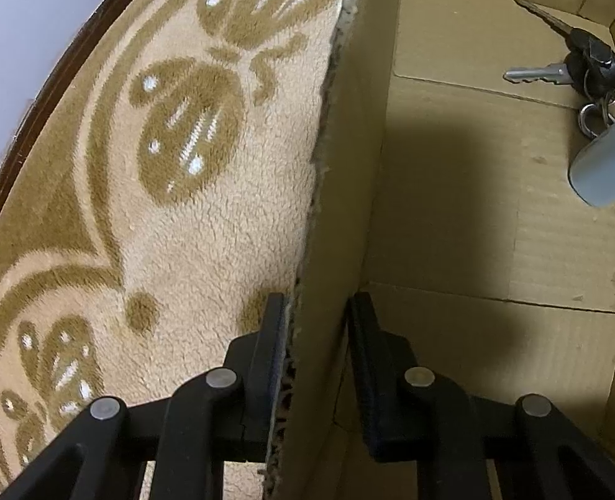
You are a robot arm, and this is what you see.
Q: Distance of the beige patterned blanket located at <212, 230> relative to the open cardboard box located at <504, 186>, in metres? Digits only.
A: 0.143
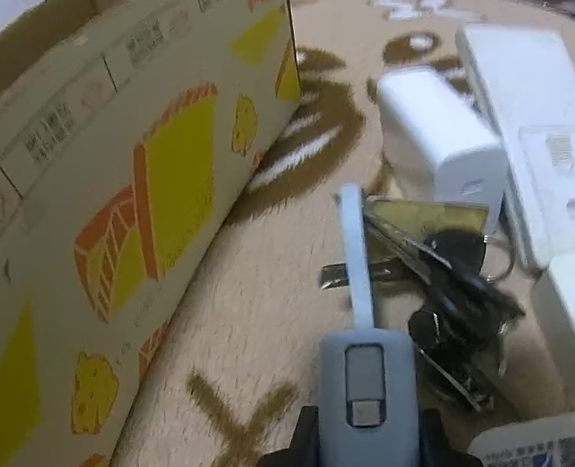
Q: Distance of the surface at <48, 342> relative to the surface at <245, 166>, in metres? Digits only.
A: 0.119
